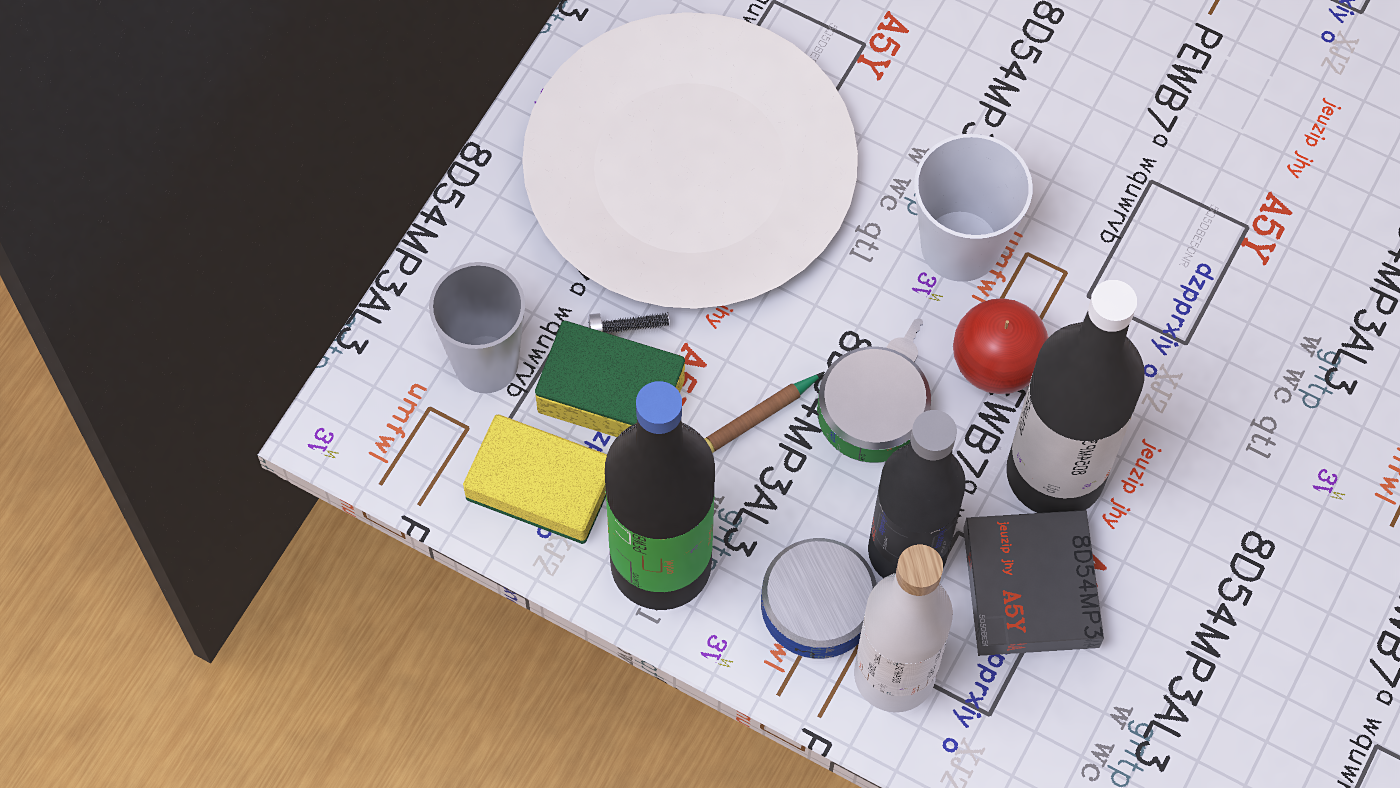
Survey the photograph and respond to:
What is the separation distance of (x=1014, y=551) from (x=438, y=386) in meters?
0.457

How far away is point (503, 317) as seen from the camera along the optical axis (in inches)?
82.32

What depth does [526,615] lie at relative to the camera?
282.5 cm

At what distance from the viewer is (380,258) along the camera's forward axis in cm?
269.5

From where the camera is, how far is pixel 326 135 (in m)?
2.407

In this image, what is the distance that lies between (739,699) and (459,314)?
36.1 centimetres

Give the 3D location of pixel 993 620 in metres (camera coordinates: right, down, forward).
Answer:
(0.215, 0.166, 2.015)

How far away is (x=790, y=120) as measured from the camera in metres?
2.199

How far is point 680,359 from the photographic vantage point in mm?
2079

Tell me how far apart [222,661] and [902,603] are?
3.777ft

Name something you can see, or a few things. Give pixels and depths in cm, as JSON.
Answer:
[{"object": "plate", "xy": [690, 160], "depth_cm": 218.8}]

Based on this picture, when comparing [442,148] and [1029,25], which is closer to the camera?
[1029,25]

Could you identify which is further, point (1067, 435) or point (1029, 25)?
point (1029, 25)

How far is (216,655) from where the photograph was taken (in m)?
2.805

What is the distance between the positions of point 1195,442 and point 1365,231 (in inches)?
9.20

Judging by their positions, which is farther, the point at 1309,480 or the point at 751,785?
the point at 751,785

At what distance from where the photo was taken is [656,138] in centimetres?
219.6

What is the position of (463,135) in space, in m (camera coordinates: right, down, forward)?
(-0.237, -0.259, 2.753)
